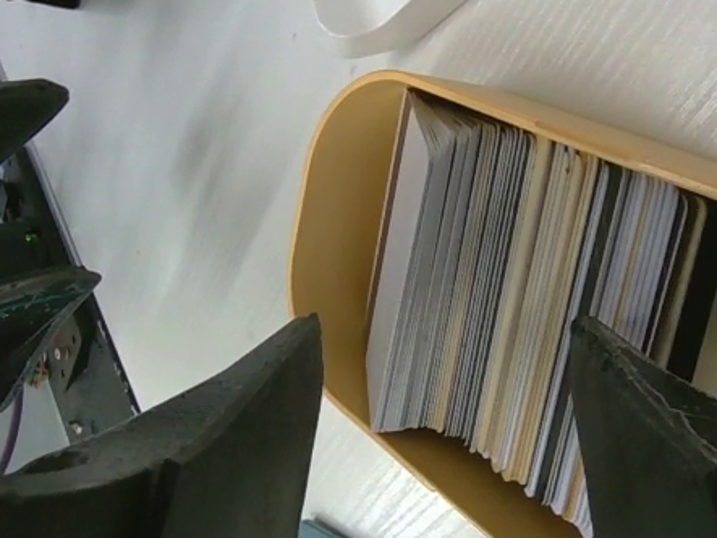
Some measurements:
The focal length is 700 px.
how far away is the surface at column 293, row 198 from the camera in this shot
0.30 m
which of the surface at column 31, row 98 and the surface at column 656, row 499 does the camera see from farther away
The surface at column 31, row 98
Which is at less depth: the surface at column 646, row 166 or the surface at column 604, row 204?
The surface at column 646, row 166
